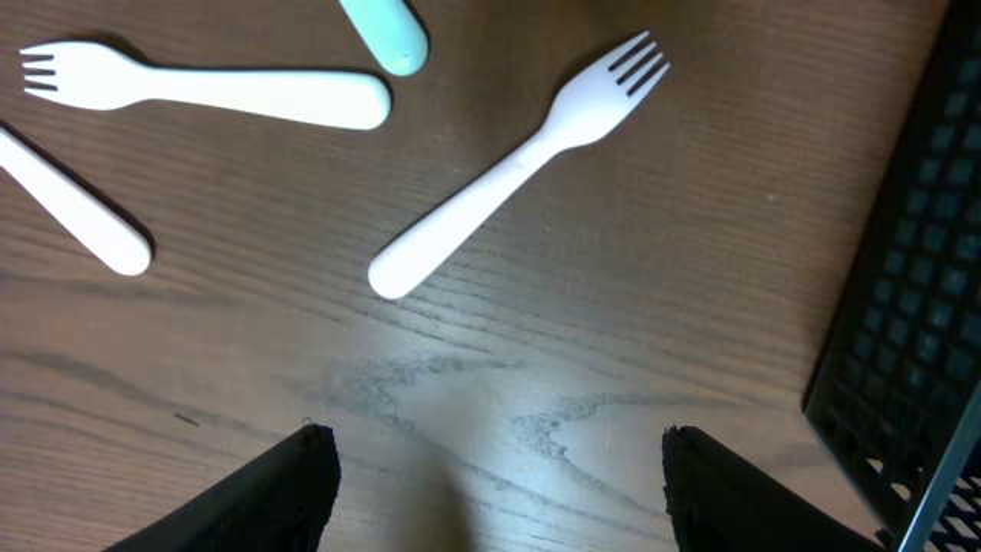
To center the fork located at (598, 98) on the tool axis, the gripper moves forty-two millimetres right and forty-eight millimetres up.
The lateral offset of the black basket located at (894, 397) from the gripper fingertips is one hundred fifty millimetres right.
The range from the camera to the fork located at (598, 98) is two hundred one millimetres.
